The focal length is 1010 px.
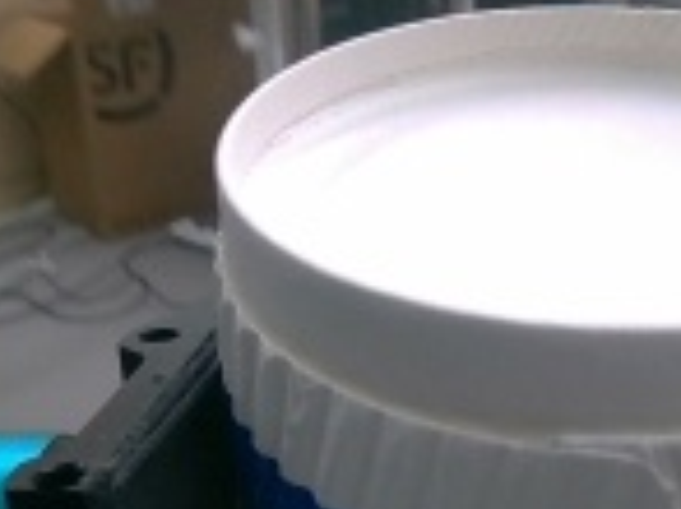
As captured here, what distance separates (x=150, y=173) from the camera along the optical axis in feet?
8.888

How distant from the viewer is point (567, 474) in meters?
0.060

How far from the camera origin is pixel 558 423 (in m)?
0.060

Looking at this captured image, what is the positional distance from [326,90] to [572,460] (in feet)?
0.148

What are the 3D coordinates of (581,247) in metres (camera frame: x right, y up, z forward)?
(0.017, 0.000, 0.068)

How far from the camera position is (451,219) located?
7.3 centimetres

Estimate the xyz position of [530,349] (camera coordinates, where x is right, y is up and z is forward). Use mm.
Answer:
(11, -6, 59)

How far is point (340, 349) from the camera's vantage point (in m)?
0.067

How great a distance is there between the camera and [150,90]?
2.634 metres

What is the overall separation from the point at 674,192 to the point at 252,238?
32mm

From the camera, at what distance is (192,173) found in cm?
276.7

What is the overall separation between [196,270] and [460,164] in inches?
96.45

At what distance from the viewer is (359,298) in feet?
0.211

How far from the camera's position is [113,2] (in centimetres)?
251.9

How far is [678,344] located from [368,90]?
4.6 cm

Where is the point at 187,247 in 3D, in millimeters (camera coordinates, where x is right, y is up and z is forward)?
(-375, 11, 2646)

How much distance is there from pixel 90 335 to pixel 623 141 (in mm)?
2227
